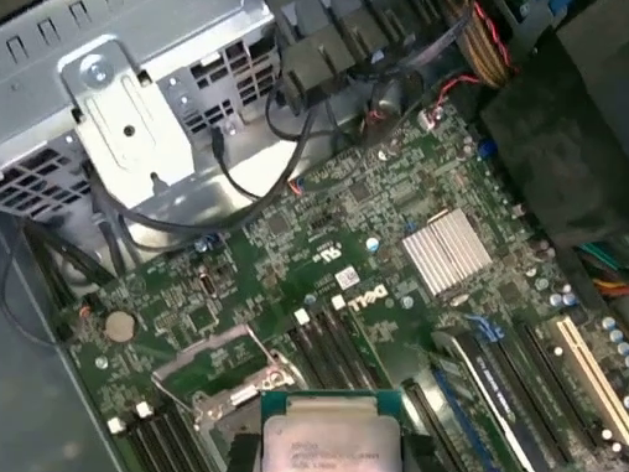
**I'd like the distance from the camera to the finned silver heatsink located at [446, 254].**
Relative to the camera, the finned silver heatsink located at [446, 254] sits at a depth of 31.8 cm.

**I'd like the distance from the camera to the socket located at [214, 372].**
Relative to the camera, the socket located at [214, 372] sits at a depth of 31.4 cm.

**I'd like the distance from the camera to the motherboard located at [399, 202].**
Relative to the camera, the motherboard located at [399, 202] sits at a depth of 32.9 cm.

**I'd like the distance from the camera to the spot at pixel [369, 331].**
Relative to the camera, the spot at pixel [369, 331] sits at a depth of 31.9 cm.

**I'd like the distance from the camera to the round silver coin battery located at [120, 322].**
Relative to the camera, the round silver coin battery located at [120, 322] sits at a depth of 31.3 cm.

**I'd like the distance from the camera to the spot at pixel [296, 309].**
Relative to the camera, the spot at pixel [296, 309] sits at a depth of 32.0 cm.

